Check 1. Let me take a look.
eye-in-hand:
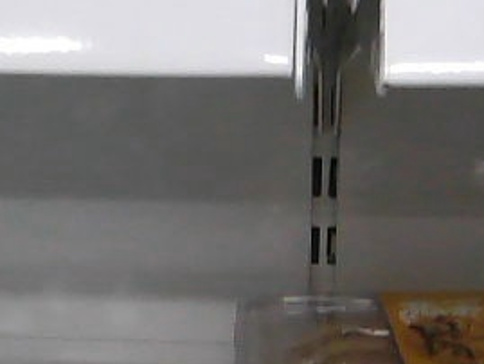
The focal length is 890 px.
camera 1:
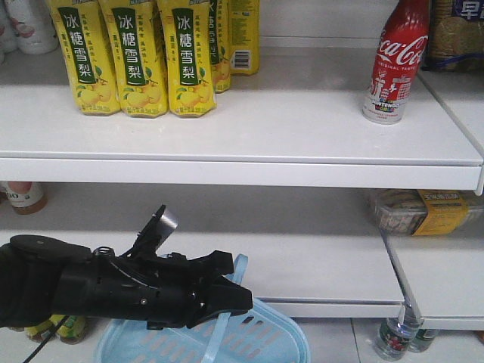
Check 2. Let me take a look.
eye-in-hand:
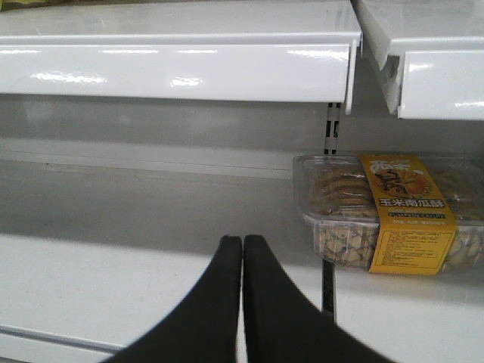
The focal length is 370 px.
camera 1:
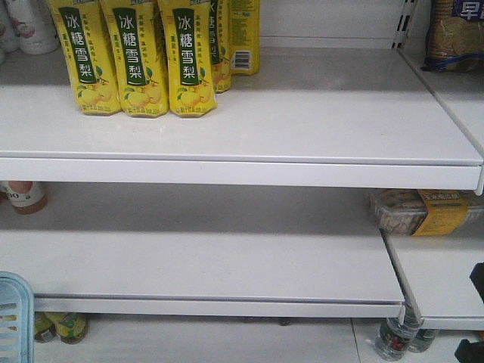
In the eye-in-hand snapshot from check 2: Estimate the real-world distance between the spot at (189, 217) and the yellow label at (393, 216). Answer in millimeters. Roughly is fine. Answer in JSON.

{"value_mm": 295}

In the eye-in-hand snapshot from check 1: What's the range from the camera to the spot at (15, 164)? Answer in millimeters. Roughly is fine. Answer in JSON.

{"value_mm": 636}

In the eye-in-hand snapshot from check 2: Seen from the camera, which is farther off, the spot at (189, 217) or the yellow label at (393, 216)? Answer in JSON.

{"value": "spot at (189, 217)"}

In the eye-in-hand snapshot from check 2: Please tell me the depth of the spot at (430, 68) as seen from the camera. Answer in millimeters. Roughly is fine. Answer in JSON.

{"value_mm": 162}

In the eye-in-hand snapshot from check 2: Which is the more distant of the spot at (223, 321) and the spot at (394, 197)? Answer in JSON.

{"value": "spot at (394, 197)"}

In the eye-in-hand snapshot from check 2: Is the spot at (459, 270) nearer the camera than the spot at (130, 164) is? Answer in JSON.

{"value": true}

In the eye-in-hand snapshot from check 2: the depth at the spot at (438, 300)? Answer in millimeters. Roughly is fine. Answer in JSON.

{"value_mm": 407}

